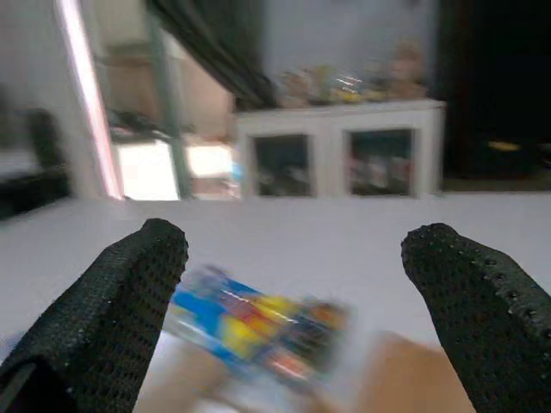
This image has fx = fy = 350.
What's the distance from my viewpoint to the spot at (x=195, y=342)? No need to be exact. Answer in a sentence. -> From the lens, the spot at (x=195, y=342) is about 12 inches away.
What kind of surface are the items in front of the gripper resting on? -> They are resting on a plain, pale, flat surface.
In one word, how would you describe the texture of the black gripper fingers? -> Bumpy
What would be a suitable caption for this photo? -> A gripper's two black fingers reach towards a colourful packet in a room.
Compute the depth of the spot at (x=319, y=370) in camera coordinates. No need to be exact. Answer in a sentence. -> The photo places the spot at (x=319, y=370) at a depth of 11 inches.
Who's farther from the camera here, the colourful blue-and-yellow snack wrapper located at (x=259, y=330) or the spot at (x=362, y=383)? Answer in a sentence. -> Out of the colourful blue-and-yellow snack wrapper located at (x=259, y=330) and the spot at (x=362, y=383), the one further from the camera is the colourful blue-and-yellow snack wrapper located at (x=259, y=330).
